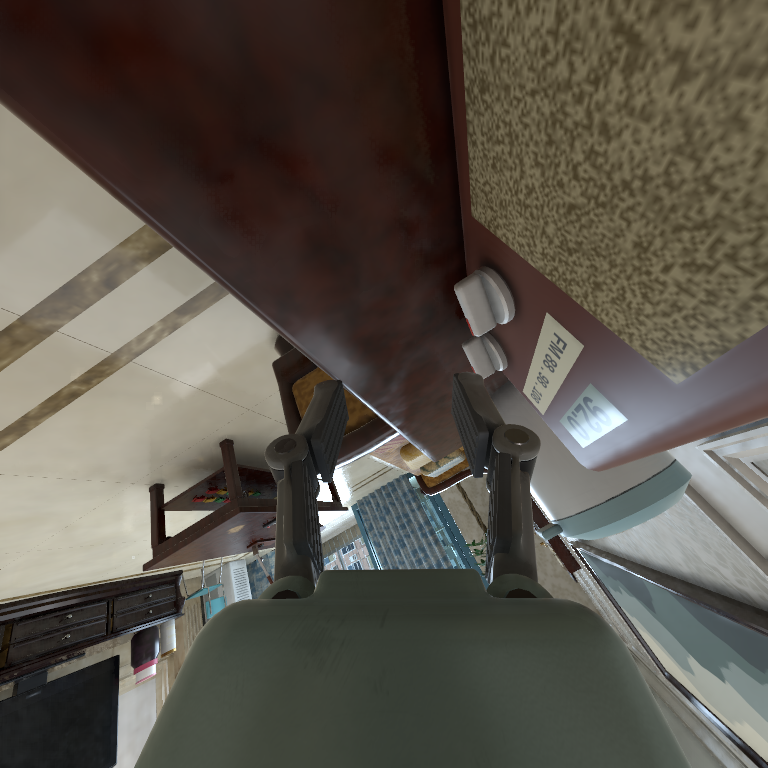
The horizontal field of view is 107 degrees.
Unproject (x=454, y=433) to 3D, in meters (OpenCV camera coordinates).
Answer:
(0.143, 0.100, 0.576)

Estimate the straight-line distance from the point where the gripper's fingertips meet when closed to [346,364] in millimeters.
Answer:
117

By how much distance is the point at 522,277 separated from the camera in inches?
5.66

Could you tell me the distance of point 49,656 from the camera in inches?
81.73

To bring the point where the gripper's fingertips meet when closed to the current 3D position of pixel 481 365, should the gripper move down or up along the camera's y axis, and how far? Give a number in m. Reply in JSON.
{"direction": "up", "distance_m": 0.028}

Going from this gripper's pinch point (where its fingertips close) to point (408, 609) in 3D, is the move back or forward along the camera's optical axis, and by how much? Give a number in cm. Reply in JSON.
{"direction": "back", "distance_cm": 8.8}

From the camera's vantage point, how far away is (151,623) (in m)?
2.737

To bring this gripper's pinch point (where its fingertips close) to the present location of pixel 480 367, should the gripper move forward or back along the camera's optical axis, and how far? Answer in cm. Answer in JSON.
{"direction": "forward", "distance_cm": 10.2}

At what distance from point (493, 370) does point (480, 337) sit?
0.107ft

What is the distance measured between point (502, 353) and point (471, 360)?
2.5cm

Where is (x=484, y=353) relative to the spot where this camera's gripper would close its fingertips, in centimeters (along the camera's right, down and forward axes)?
(7.5, -3.8, 9.7)

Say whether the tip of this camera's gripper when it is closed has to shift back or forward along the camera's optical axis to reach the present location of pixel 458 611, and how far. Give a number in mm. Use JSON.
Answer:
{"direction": "back", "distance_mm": 89}

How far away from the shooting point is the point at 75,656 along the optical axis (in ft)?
7.525

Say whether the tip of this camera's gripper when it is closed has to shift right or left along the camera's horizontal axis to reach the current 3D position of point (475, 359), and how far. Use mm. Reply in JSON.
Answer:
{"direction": "right", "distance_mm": 68}

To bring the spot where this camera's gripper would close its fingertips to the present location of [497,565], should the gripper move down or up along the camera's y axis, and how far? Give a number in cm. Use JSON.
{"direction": "down", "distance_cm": 3.2}

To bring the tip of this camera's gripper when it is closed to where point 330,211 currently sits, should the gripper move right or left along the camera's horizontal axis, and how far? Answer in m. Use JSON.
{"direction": "left", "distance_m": 0.033}

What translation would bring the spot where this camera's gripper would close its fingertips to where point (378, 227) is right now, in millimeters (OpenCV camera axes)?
(-10, -100, 22)

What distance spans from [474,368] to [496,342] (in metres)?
0.029

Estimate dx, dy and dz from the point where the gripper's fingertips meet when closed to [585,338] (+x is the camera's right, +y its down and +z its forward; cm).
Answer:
(8.2, -3.3, -1.0)

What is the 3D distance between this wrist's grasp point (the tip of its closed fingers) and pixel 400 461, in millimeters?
1925
